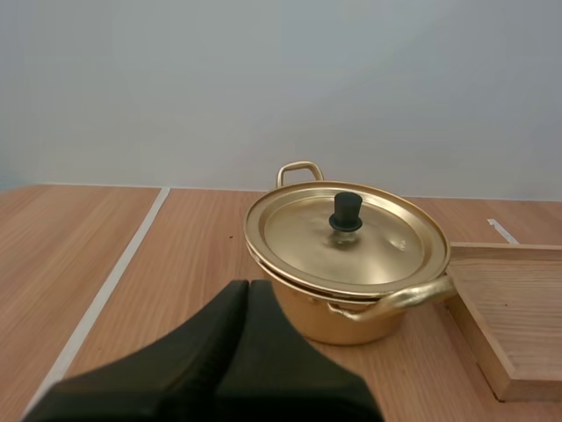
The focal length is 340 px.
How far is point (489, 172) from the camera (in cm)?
49.2
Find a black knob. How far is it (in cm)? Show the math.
Location: (344, 220)
Endpoints: (345, 192), (345, 231)
Apparent size = 231 - 192 = 39 px
Actual size ≈ 3.3 cm
Distance = focal length * actual size / apparent size = 340 * 3.3 / 39 = 28.8 cm
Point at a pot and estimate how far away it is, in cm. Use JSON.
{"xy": [352, 255], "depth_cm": 25.8}
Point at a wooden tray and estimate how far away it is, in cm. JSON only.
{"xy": [506, 309], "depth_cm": 30.5}
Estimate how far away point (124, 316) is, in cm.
29.0
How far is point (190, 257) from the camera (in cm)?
36.4
